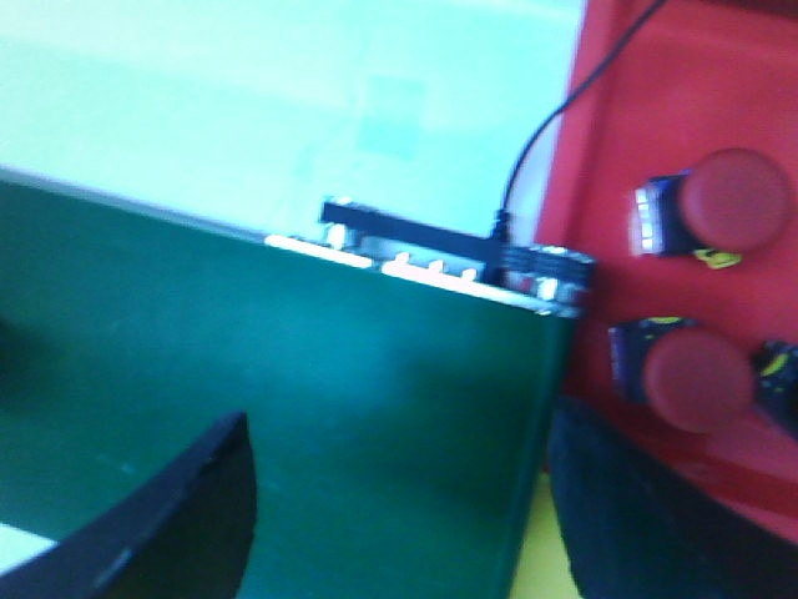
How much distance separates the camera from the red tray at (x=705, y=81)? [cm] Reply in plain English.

The red tray at (x=705, y=81) has a depth from the camera of 29.5 cm.

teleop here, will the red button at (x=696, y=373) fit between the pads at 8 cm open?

yes

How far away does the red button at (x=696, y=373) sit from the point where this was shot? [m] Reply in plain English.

The depth of the red button at (x=696, y=373) is 0.227 m.

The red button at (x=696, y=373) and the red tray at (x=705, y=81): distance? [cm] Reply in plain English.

A straight line from the red button at (x=696, y=373) to the red tray at (x=705, y=81) would be 15.1 cm long.

